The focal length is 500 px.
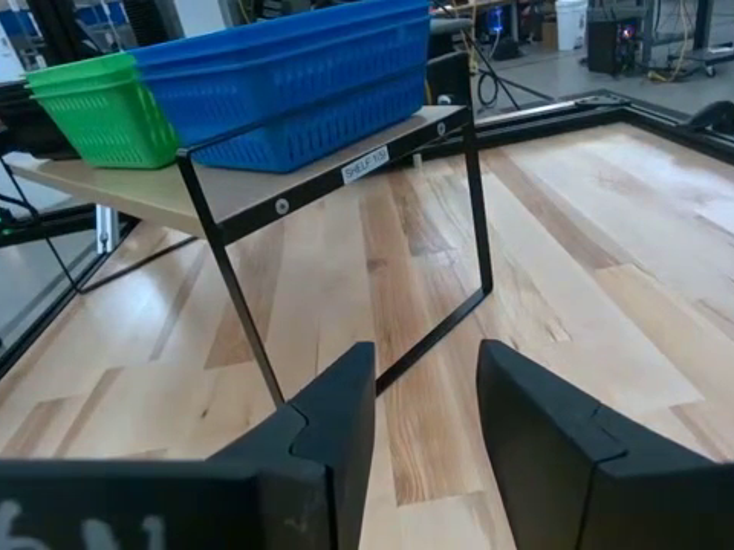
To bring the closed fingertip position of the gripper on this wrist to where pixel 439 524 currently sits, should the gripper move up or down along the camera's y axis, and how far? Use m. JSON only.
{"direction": "down", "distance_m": 0.102}

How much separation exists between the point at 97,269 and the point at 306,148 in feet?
1.50

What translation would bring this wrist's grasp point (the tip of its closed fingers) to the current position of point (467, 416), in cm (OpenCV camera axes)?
(4.7, 6.6, 18.7)

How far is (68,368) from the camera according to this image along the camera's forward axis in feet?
1.39

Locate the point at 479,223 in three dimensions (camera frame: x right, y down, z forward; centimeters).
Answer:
(8.4, -3.8, 36.9)

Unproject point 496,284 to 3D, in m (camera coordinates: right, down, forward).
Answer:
(0.108, 0.008, 0.413)

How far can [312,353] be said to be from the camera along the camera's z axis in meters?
0.38

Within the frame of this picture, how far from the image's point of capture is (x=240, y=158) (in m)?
0.27

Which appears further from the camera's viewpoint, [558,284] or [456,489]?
[558,284]

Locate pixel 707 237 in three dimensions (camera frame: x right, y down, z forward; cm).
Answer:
(29.2, -3.2, 41.7)

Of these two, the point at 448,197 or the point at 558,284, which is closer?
the point at 558,284

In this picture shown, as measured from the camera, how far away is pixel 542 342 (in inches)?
13.40

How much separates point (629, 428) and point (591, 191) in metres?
0.53

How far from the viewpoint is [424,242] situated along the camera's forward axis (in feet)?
1.66

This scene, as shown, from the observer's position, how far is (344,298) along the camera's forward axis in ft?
1.44

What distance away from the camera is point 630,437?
0.06 meters

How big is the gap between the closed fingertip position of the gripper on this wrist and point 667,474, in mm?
62

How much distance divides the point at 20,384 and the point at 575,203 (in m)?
0.55

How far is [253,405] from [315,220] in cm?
31.3

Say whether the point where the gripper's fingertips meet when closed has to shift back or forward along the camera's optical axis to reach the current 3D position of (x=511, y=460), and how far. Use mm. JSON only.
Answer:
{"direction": "back", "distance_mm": 23}

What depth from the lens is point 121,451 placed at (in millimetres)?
324

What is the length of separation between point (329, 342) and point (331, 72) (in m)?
0.20

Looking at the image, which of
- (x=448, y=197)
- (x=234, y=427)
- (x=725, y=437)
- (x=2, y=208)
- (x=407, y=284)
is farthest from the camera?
(x=2, y=208)

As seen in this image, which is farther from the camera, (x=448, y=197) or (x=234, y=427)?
(x=448, y=197)

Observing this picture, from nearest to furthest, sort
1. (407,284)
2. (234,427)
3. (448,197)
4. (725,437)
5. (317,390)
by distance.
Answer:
(317,390), (725,437), (234,427), (407,284), (448,197)

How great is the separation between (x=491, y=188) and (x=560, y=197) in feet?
0.29

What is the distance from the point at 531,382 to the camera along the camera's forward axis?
3.23 inches
